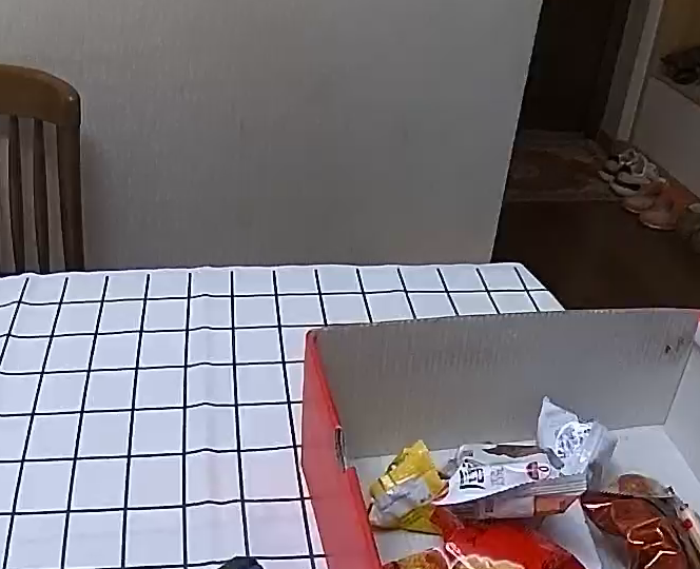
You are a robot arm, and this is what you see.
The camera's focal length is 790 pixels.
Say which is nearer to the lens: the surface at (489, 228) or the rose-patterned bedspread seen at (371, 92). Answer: Can't see any rose-patterned bedspread
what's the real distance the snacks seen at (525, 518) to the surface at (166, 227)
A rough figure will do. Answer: Approx. 1.1 meters
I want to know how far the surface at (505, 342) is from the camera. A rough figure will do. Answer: Approx. 0.5 meters
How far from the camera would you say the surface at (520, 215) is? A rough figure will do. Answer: Approx. 2.5 meters
